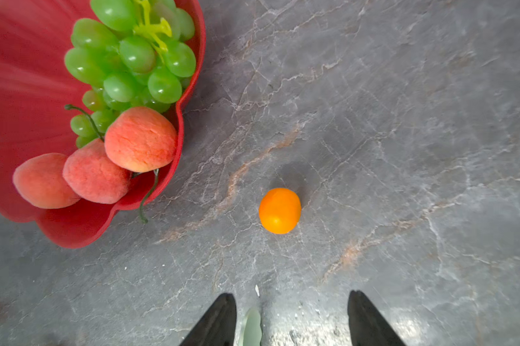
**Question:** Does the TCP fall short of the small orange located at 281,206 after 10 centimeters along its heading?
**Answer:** Nope

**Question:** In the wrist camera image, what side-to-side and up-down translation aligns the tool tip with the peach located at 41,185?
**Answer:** Left by 19.2 centimeters and up by 0.8 centimeters

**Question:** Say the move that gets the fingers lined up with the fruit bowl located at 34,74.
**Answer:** Left by 25.9 centimeters and up by 7.9 centimeters

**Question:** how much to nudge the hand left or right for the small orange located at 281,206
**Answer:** Left by 0.5 centimeters

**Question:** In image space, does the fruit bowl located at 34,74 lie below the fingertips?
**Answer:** Nope

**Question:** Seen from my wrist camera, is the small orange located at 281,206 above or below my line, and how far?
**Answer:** Up by 0.2 centimeters

